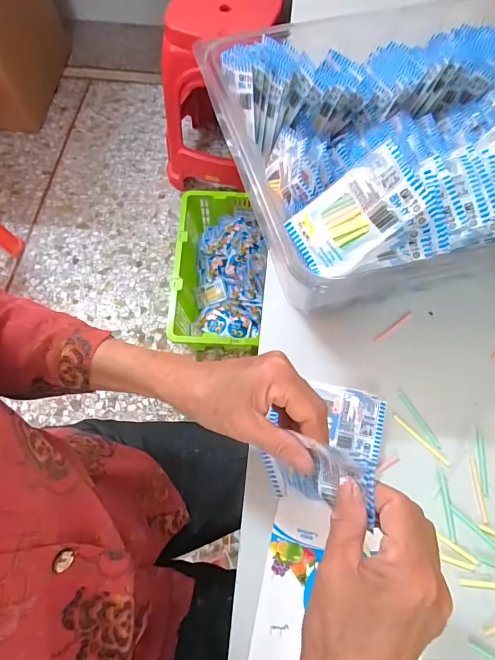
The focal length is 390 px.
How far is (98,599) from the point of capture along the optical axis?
0.28 meters

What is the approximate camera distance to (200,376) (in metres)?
0.29

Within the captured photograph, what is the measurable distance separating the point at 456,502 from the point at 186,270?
909 mm

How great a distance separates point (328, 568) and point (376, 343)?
26.0cm

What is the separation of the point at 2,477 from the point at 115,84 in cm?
162.5

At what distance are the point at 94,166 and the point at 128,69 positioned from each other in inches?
18.54

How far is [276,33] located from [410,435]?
47.1 cm

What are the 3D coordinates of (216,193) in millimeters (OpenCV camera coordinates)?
(-89, -397, 1126)

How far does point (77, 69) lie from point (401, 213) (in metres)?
1.72

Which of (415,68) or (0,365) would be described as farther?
(415,68)

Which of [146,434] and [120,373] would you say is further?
[146,434]

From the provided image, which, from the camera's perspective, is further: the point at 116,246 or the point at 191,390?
the point at 116,246

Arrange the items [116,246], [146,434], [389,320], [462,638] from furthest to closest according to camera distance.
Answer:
[116,246] > [146,434] > [389,320] > [462,638]

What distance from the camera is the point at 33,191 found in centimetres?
132.1

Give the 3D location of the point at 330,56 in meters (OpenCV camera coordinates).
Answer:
(0.099, -0.327, 0.463)

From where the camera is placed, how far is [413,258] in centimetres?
30.7

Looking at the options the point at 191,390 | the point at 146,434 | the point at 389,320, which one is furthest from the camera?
the point at 146,434

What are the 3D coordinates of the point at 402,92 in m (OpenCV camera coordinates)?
(0.185, -0.285, 0.465)

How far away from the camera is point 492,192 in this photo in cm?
31.8

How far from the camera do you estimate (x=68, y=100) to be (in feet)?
4.78

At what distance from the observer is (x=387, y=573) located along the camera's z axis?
199 mm

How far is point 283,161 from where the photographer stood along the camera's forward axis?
1.350 feet

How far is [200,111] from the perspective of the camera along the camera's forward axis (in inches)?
51.65
